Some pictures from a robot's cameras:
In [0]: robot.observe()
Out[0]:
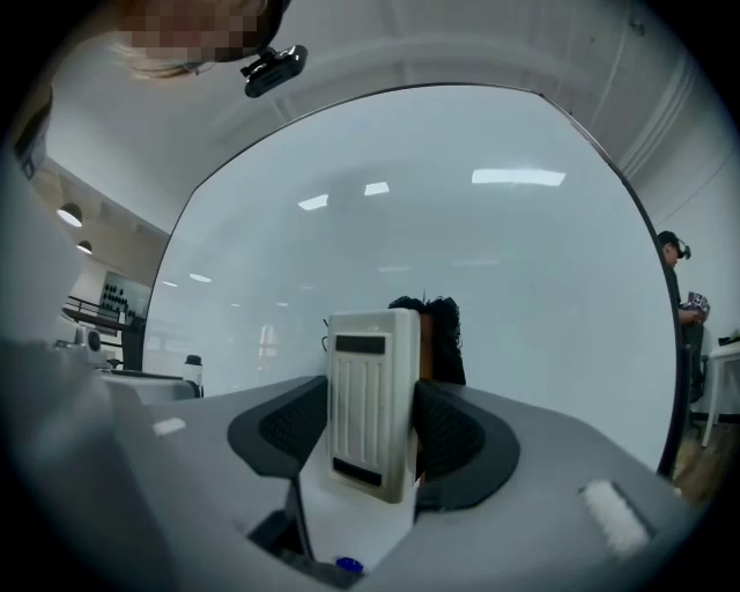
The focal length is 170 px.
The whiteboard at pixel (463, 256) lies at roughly 13.6 centimetres from the camera.
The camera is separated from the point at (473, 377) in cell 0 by 11.0 centimetres.
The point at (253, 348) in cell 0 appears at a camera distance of 17.0 centimetres.
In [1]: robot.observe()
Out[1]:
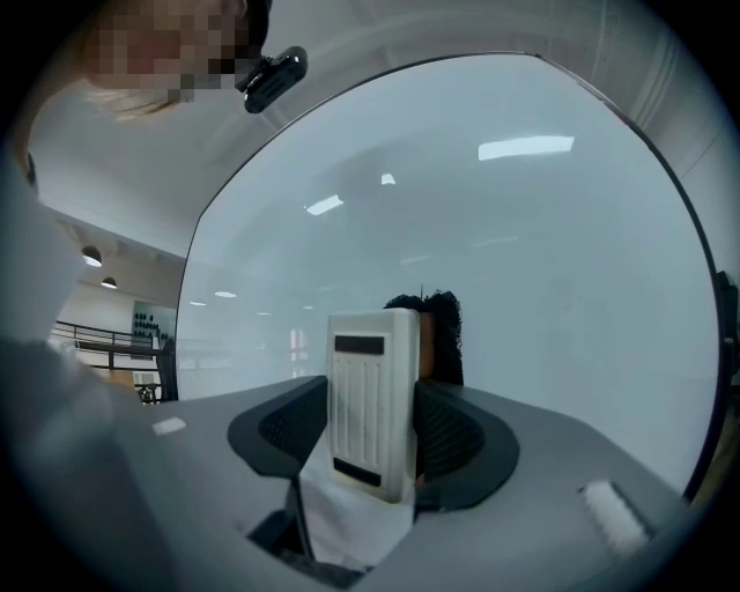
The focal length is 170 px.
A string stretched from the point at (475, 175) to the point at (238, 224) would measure 39.3 centimetres.
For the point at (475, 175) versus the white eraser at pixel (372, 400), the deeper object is the point at (475, 175).
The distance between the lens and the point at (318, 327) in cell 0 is 15.4 centimetres.
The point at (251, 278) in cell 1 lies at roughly 22.2 centimetres from the camera.
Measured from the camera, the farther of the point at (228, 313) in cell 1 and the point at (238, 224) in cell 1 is the point at (238, 224) in cell 1.
